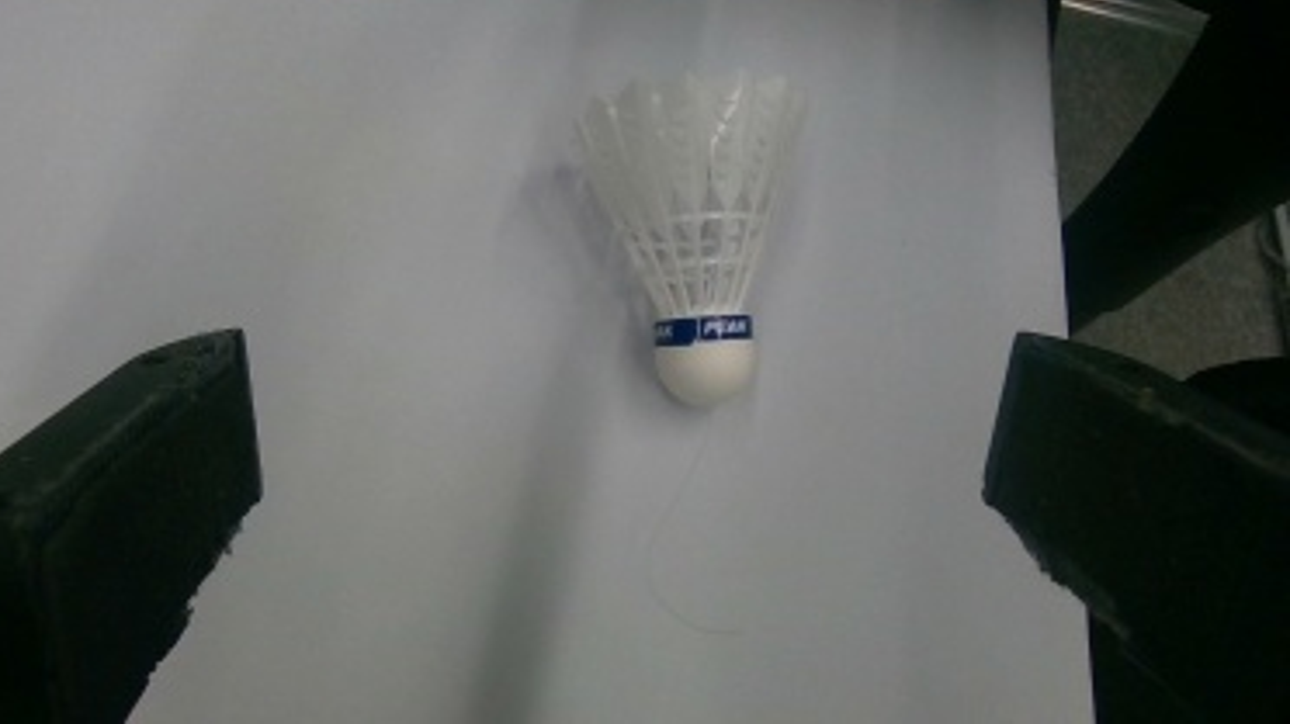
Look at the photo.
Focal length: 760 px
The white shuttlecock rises 56 mm from the table.
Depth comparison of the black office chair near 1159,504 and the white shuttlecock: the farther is the white shuttlecock.
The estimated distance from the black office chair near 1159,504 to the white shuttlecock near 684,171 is 120 mm.
